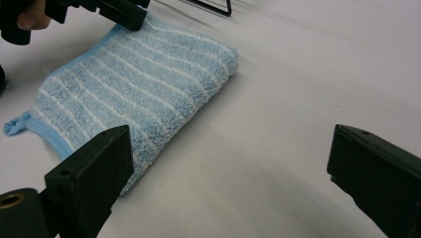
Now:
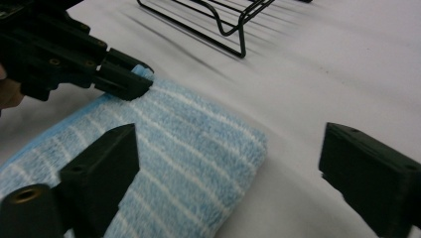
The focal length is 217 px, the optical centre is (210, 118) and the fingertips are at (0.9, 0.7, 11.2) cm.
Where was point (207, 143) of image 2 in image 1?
[194, 55]
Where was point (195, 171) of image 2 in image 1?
[185, 70]
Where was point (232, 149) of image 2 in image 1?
[211, 55]
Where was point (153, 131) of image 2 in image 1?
[156, 55]
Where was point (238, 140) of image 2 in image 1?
[216, 50]
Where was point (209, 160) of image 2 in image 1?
[195, 64]
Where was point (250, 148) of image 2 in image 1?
[225, 55]
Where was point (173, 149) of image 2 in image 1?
[170, 62]
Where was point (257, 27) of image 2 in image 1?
out of view
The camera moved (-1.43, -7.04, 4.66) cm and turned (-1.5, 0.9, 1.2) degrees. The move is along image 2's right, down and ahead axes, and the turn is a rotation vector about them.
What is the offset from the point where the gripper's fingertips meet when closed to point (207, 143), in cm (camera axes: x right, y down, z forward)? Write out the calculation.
Same point in image 1: (194, 55)
Lens distortion: small
Corrected for the turn = (194, 55) rotated by (1.5, -0.9, -1.2) degrees = (189, 49)
Shift in y = 49 - 143 = -94 px
Pixels from centre = 49 - 118 = -69 px
Depth = (focal length * move down - pixels from centre * move ahead) / shift = (217 * (-7.04) - (-69) * 4.66) / (-94) = (-1527.68 - (-321.54)) / (-94) = -1206.14 / (-94) = 12.8 cm
Right of the camera = (x - centre x) * depth / focal length = (207 - 210) * 12.8 / 217 = -0.2 cm
Down from the camera = (y - centre y) * depth / focal length = (143 - 118) * 12.8 / 217 = 1.5 cm
Offset = (right, down, depth) - fingertips = (-0.2, 1.5, 12.8) - (0.9, 0.7, 11.2) = (-1.1, 0.8, 1.6) cm
Between the fingers? maybe
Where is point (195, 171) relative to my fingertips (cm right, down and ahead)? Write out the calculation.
Same point in image 1: (185, 70)
Lens distortion: small
Corrected for the turn = (185, 70) rotated by (1.5, -0.9, -1.2) degrees = (180, 64)
Shift in y = 64 - 171 = -107 px
Pixels from centre = 64 - 118 = -54 px
Depth = (focal length * move down - pixels from centre * move ahead) / shift = (217 * (-7.04) - (-54) * 4.66) / (-107) = (-1527.68 - (-251.64)) / (-107) = -1276.04 / (-107) = 11.9 cm
Right of the camera = (x - centre x) * depth / focal length = (195 - 210) * 11.9 / 217 = -0.8 cm
Down from the camera = (y - centre y) * depth / focal length = (171 - 118) * 11.9 / 217 = 2.9 cm
Offset = (right, down, depth) - fingertips = (-0.8, 2.9, 11.9) - (0.9, 0.7, 11.2) = (-1.7, 2.2, 0.7) cm
Between the fingers? no
